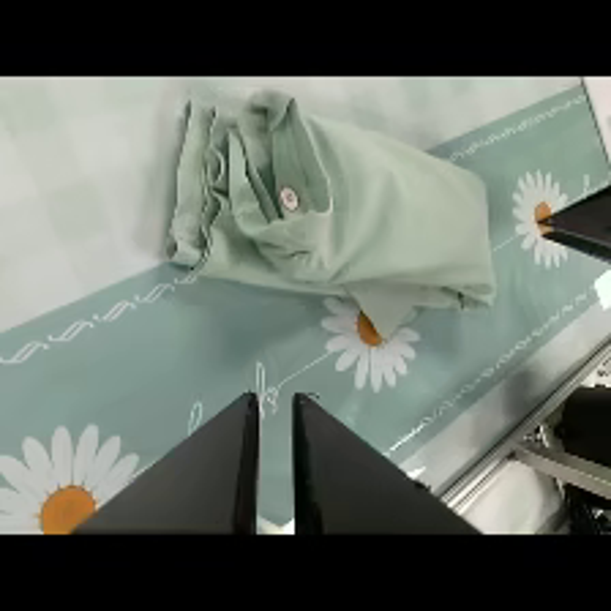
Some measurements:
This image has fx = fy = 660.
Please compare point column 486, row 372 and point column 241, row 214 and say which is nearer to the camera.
point column 241, row 214

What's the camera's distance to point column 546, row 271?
76.7 centimetres

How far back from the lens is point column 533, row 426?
70.3 centimetres

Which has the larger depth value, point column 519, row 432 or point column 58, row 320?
point column 519, row 432

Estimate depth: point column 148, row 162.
48.5 centimetres

